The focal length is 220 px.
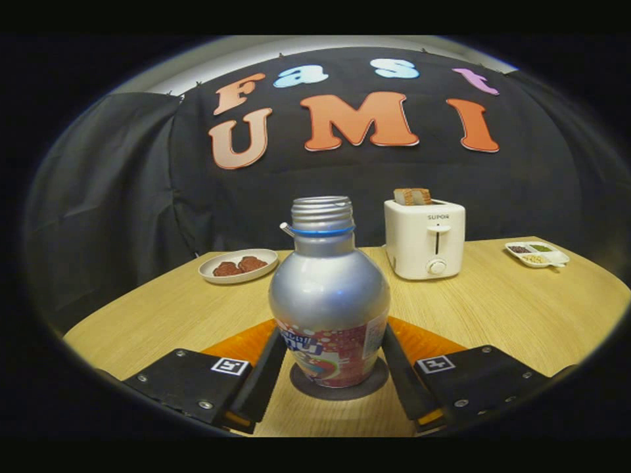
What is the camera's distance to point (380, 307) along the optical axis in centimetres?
9.8

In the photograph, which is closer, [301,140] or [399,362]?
[399,362]

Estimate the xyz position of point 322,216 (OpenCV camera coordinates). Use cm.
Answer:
(0.3, -1.0, 9.4)

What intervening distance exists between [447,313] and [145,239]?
46.11 inches

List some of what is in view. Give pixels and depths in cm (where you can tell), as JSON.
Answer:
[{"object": "divided dish", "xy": [536, 253]}, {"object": "dark coaster", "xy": [339, 387]}, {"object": "bottle", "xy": [329, 302], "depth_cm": 9.0}, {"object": "plate", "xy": [238, 265], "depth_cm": 50.8}, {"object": "toaster", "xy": [424, 238], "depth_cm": 31.5}, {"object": "tabletop", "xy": [512, 309]}]

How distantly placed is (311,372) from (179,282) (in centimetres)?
52.0

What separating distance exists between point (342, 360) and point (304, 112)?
78.2cm

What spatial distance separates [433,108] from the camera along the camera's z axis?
49.0 centimetres

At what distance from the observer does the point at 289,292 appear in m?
0.097

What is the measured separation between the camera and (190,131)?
2.590 feet

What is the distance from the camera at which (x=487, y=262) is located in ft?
1.148

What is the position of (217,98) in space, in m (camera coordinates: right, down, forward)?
(-0.453, -0.727, 0.705)

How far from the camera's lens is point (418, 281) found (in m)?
0.342

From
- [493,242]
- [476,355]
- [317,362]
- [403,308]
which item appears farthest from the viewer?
[493,242]

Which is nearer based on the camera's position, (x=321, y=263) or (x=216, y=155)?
(x=321, y=263)

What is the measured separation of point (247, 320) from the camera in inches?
11.69

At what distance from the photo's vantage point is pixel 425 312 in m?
0.244

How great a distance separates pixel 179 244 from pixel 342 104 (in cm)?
96.2
